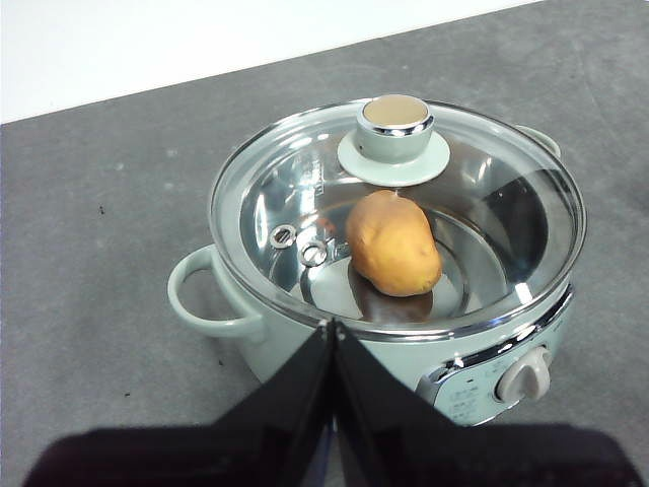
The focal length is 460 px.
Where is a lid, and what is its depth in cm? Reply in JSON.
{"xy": [501, 203], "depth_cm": 36.5}
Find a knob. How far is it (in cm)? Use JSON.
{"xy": [525, 379], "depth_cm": 26.9}
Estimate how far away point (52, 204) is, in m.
0.536
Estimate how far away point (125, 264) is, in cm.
46.4
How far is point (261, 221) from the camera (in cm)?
34.0
